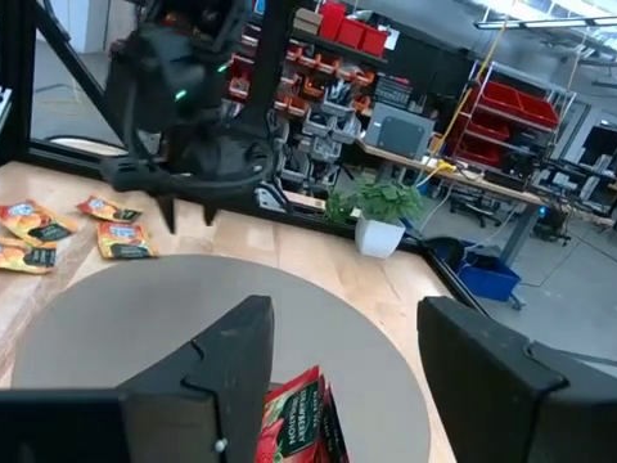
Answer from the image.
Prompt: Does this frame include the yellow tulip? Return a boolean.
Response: False

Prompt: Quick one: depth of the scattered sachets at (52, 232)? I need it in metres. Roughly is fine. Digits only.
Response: 0.49

